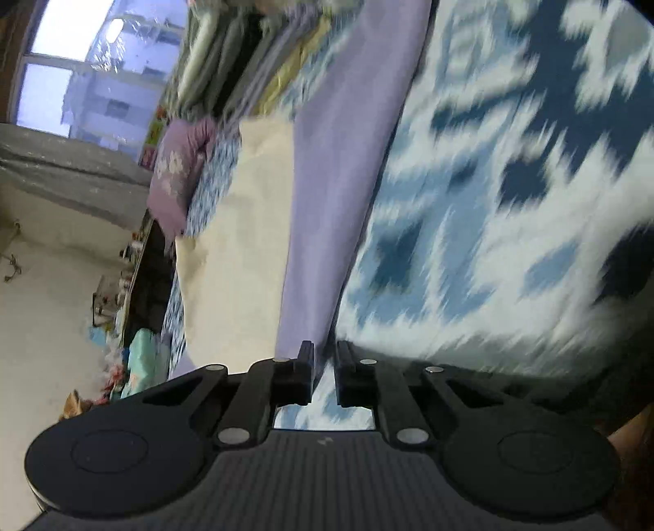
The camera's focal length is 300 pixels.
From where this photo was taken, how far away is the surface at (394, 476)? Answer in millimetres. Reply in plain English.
The surface at (394, 476) lies at roughly 45 millimetres from the camera.
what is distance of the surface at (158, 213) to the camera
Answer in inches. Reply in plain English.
Measured from the camera, the surface at (158, 213) is 55.4 inches away.
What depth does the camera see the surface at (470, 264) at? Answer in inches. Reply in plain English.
The surface at (470, 264) sits 4.0 inches from the camera.
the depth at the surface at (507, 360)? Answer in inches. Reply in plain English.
From where the picture was taken, the surface at (507, 360) is about 3.2 inches away.
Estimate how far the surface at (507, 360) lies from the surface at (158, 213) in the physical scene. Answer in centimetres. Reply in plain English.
The segment joining the surface at (158, 213) and the surface at (507, 360) has a length of 165.3 centimetres.
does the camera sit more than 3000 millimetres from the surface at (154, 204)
no
